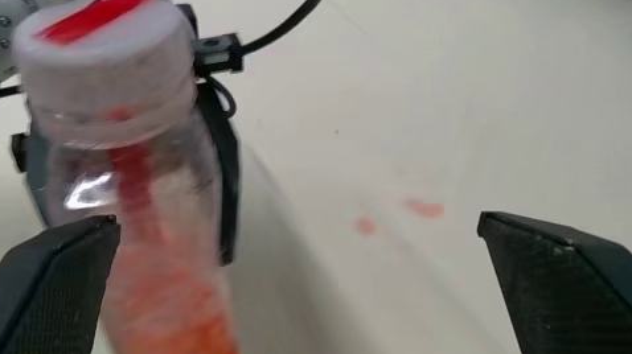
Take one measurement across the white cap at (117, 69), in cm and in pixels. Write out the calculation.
Real span ≈ 4.4 cm
Endpoints: (21, 75), (190, 66)
Span in pixels = √((190 − 21)² + (75 − 66)²) = 169 px
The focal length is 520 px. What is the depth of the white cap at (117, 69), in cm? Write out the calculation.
Depth = focal length × real span ÷ span in pixels = 520 × 4.4 ÷ 169 = 13.5 cm
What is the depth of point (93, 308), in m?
0.087
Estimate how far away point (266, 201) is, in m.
0.372
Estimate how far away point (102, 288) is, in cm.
9.3
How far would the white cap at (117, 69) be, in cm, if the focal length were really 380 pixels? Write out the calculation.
Depth = focal length × real span ÷ span in pixels = 380 × 4.4 ÷ 169 = 9.9 cm
